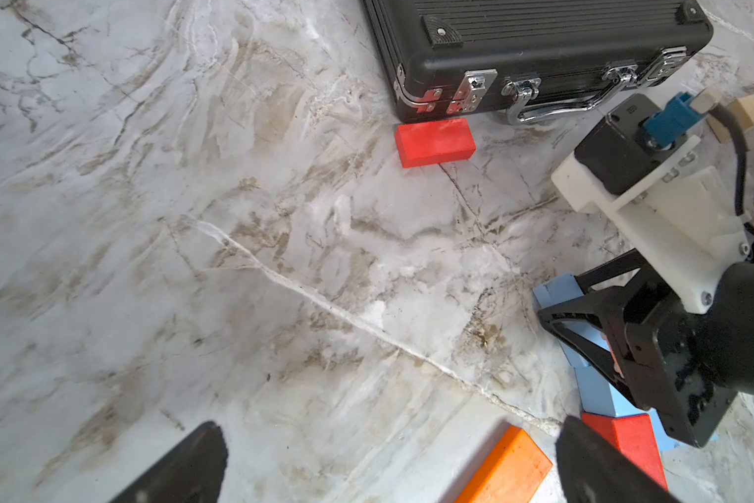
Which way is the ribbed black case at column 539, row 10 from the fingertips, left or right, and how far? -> 11.8 cm right
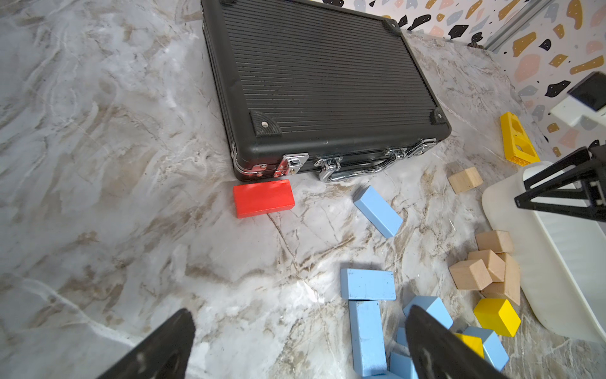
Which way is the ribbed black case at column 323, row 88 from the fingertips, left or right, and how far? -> 2.6 cm right
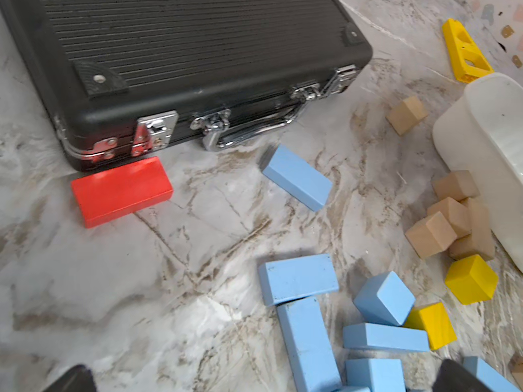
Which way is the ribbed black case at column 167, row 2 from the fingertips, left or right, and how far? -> 7.3 cm left
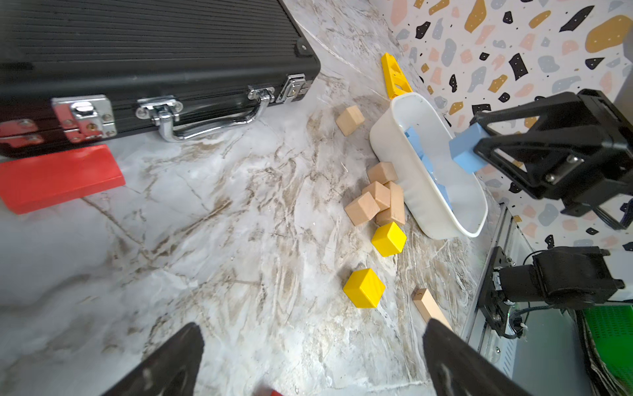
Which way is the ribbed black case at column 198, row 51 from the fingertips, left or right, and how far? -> 9.9 cm left
